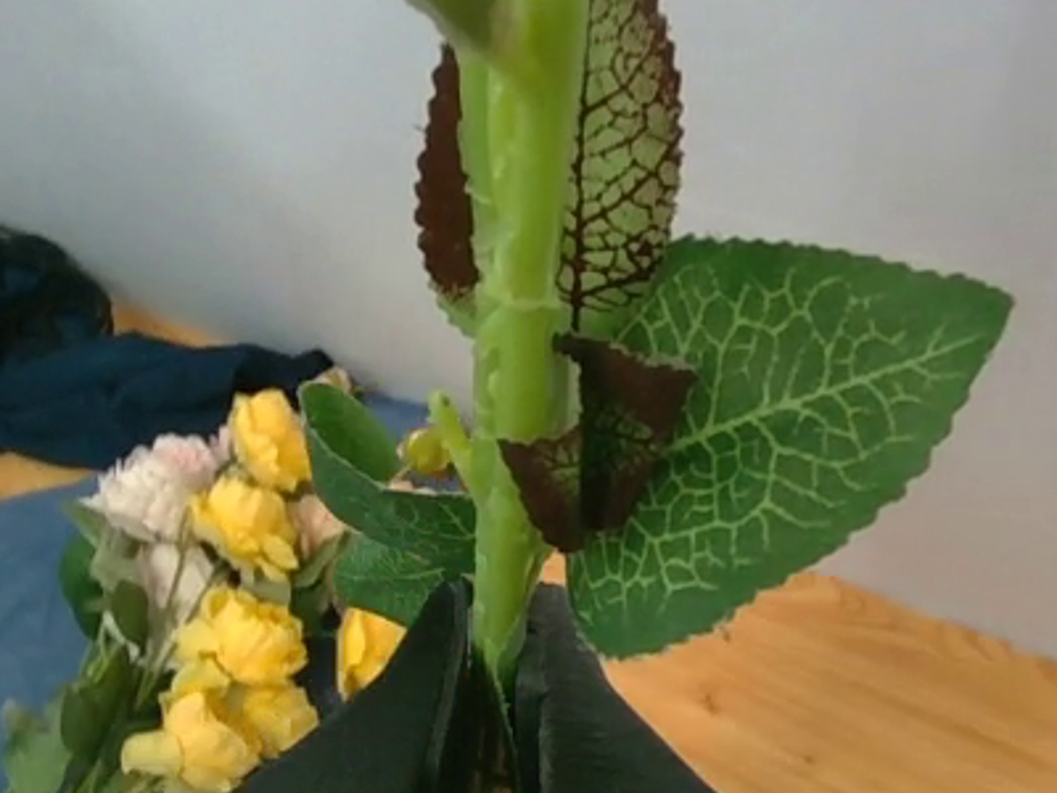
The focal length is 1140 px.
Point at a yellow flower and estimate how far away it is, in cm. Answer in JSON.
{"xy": [265, 424], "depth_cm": 59.2}
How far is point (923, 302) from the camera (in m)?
0.09
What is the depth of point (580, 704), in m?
0.10
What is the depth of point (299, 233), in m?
0.61
